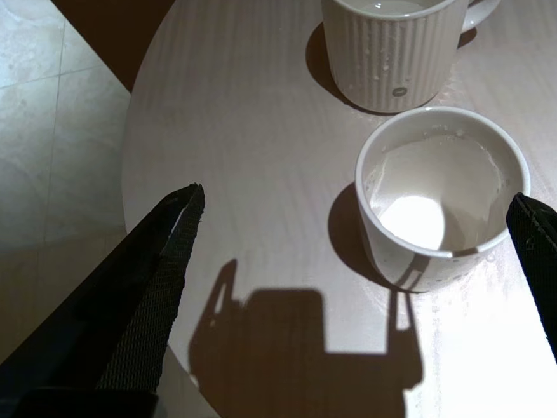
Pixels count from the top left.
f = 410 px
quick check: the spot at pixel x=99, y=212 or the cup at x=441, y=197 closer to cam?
The cup at x=441, y=197
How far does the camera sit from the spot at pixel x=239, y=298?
284 mm
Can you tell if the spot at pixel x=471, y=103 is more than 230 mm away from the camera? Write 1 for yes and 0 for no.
1
